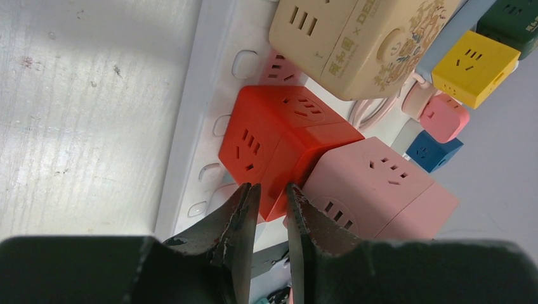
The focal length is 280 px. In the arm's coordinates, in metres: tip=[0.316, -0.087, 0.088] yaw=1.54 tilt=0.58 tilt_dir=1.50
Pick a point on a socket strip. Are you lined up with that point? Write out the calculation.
Socket strip: at (216, 95)
Spot straight below the gripper: (221, 121)
Error right in the picture: about 0.001 m
Error up in the picture: about 0.018 m
Picture right, in the arm's axes = (cos(yaw), sin(yaw)) = (cos(1.54), sin(1.54)) = (0.031, 1.000)
Picture up, in the arm's axes = (-sin(yaw), cos(yaw)) = (-1.000, 0.031)
Move = error right * picture right + error up * picture up = 0.001 * (0.031, 1.000) + 0.018 * (-1.000, 0.031) = (-0.018, 0.002) m
Target = tip + move = (0.316, -0.087) + (-0.018, 0.002) = (0.298, -0.085) m
Length of the move = sqrt((-0.018)^2 + 0.002^2) = 0.018 m
Lined up (within 0.02 m)? 0.018 < 0.02, so yes
